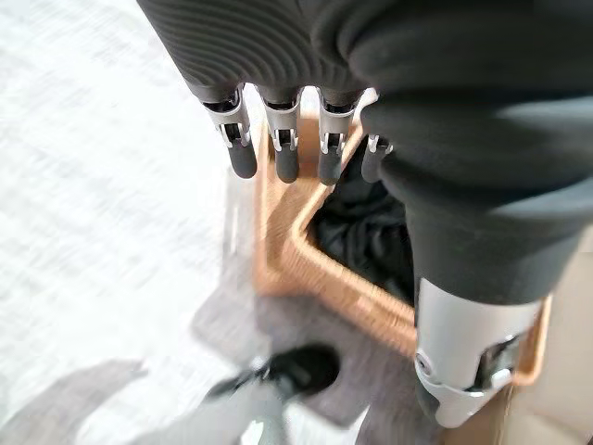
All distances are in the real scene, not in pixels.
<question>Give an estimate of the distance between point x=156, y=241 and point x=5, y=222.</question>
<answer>approximately 9.1 inches</answer>
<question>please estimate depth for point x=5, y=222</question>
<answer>approximately 18.1 inches</answer>
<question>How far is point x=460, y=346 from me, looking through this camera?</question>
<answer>approximately 2.9 inches</answer>
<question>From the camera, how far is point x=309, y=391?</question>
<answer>approximately 17.4 inches</answer>
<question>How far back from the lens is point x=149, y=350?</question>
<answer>approximately 17.4 inches</answer>
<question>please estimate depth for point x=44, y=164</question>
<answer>approximately 19.8 inches</answer>
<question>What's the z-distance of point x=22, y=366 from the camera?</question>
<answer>approximately 16.0 inches</answer>
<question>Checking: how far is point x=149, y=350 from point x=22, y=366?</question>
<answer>approximately 6.6 inches</answer>
